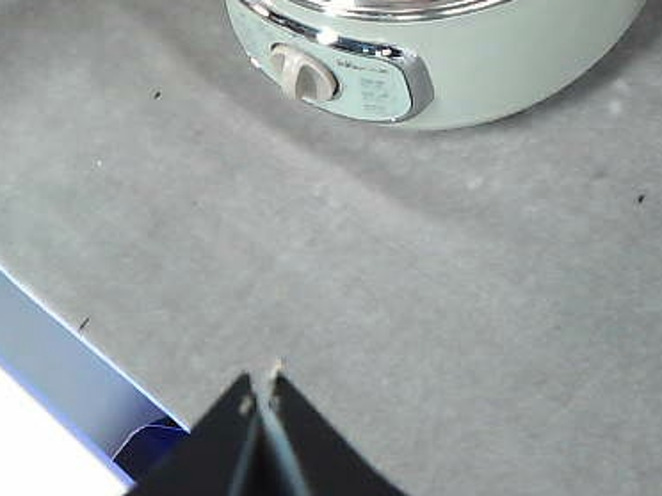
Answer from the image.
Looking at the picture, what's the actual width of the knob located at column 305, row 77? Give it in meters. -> 0.038 m.
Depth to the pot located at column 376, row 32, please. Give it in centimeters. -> 36.6 cm.
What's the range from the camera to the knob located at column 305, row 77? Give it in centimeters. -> 41.1 cm.
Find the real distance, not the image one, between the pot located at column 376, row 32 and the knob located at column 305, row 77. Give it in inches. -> 2.2 in.
